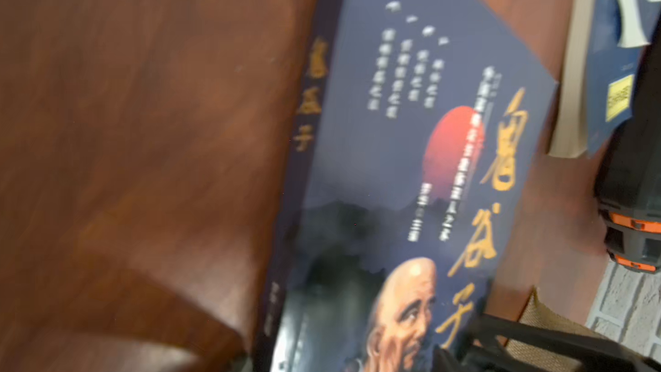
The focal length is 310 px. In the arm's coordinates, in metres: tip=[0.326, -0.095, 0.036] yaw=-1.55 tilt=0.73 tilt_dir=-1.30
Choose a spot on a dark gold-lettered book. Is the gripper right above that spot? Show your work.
Dark gold-lettered book: at (425, 98)
Going straight down, the gripper lands at: (323, 335)
Gap right in the image: about 0.042 m
Gap up in the image: about 0.071 m
Image right, in the arm's axes = (cos(yaw), sin(yaw)) = (cos(-1.55), sin(-1.55)) = (0.021, -1.000)
Image up, in the arm's axes = (-sin(yaw), cos(yaw)) = (1.000, 0.021)
Move = gap right * image right + gap up * image up = 0.042 * (0.021, -1.000) + 0.071 * (1.000, 0.021) = (0.072, -0.041) m
New position = tip + move = (0.326, -0.095) + (0.072, -0.041) = (0.398, -0.136) m
Distance to move = sqrt(0.072^2 + (-0.041)^2) = 0.083 m
Lined up (within 0.02 m)? 0.083 >= 0.02, so no
